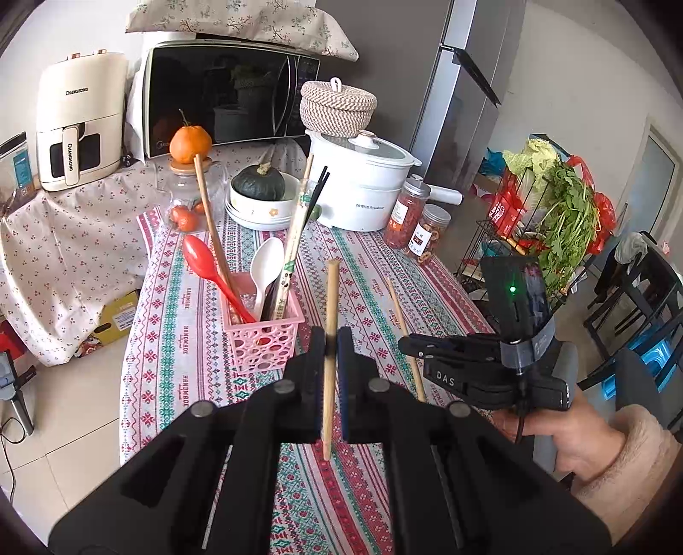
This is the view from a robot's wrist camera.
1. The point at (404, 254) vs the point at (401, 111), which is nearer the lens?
point at (404, 254)
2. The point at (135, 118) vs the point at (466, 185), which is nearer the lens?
point at (135, 118)
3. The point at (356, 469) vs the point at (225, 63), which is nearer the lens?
point at (356, 469)
